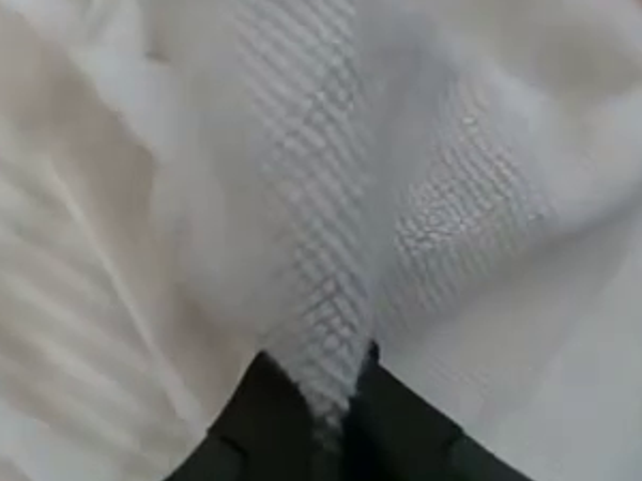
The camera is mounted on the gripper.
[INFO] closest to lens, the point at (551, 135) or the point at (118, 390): the point at (118, 390)
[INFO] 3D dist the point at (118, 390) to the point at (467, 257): 9.2 centimeters
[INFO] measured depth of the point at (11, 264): 16.2 centimeters
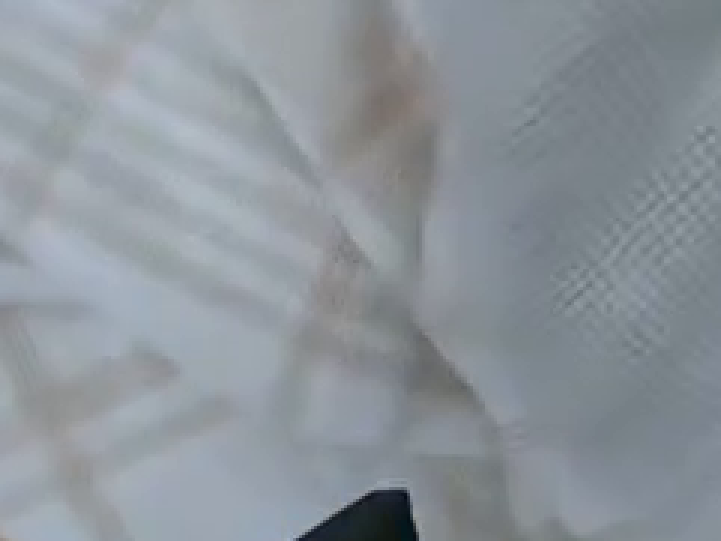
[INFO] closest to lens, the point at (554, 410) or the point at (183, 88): the point at (554, 410)
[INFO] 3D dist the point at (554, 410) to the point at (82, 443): 8.4 centimeters
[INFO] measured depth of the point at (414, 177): 14.1 centimeters
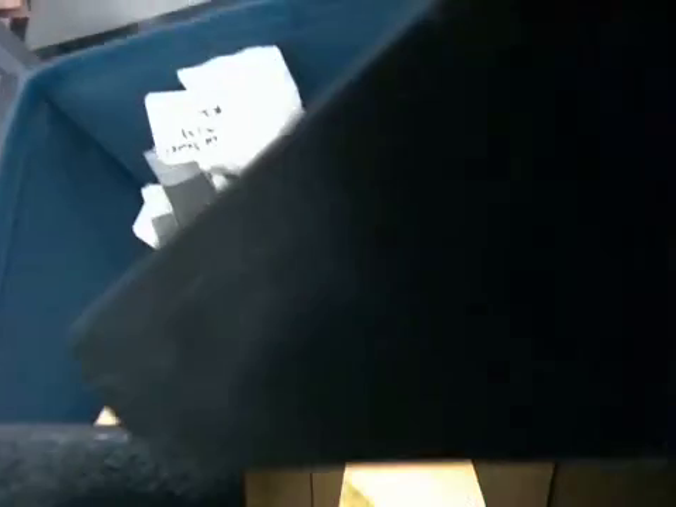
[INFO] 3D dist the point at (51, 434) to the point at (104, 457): 0.5 centimeters
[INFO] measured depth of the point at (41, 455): 3.6 centimeters
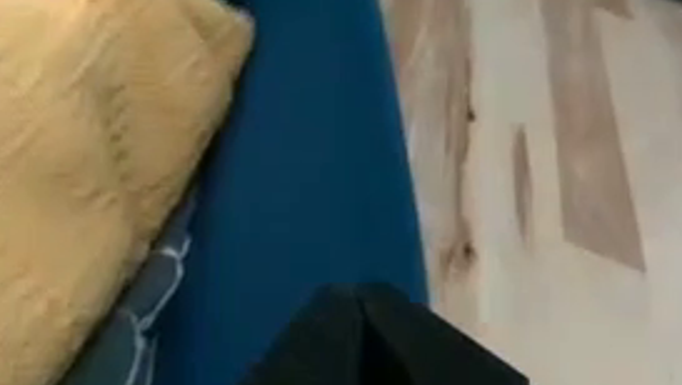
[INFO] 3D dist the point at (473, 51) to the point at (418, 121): 10.0 centimeters
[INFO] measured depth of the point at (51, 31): 18.3 centimeters
